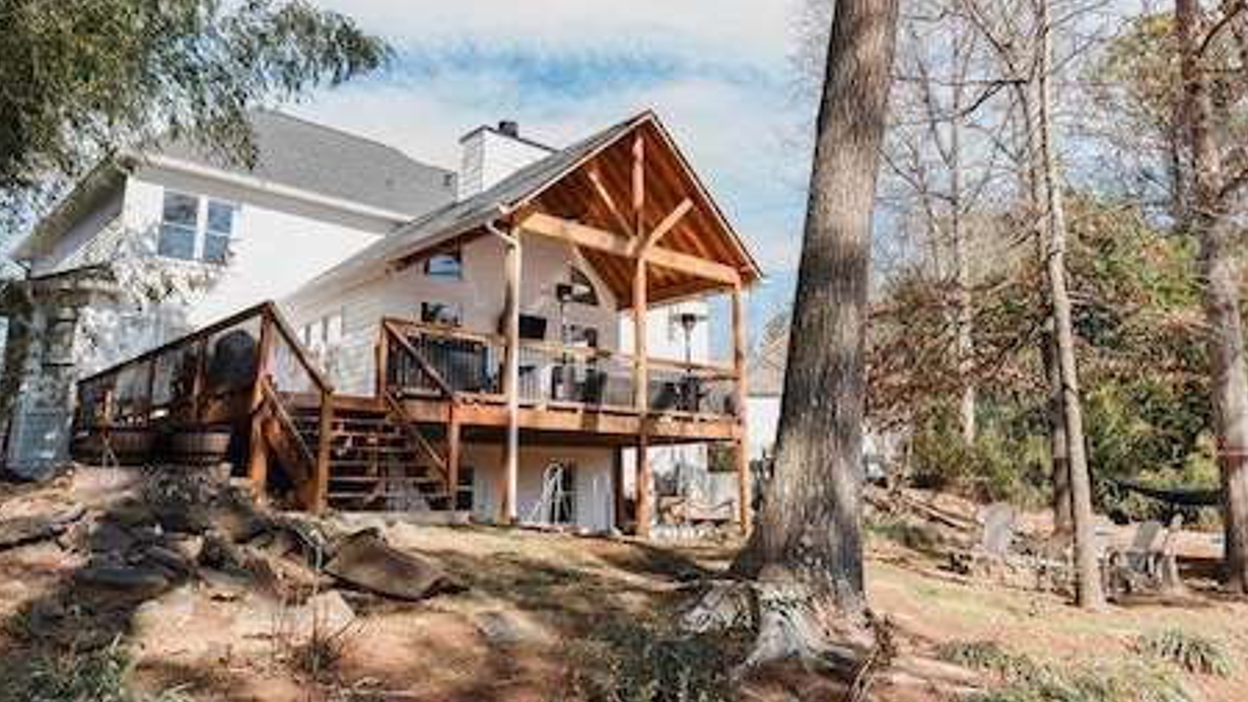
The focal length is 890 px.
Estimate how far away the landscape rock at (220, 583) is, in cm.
492.0
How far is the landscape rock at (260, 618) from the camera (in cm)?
443.4
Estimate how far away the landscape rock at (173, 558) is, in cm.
518.4
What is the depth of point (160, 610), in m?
4.45
